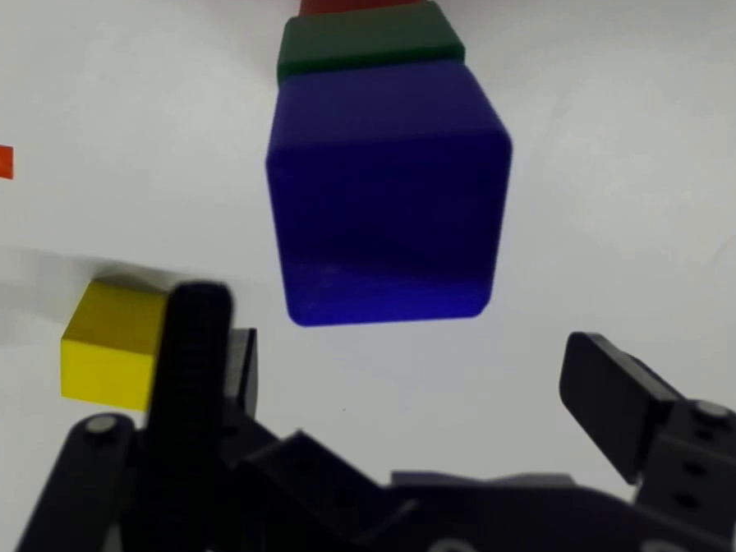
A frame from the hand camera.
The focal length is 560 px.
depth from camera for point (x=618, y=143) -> Point (x=618, y=143) sits 28.4 cm from the camera.
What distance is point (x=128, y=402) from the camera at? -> The range from the camera to point (x=128, y=402) is 30.6 cm.
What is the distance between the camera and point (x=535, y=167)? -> The estimated depth of point (x=535, y=167) from the camera is 28.9 cm.
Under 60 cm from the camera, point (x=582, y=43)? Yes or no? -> Yes
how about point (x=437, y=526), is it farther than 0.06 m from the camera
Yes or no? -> Yes
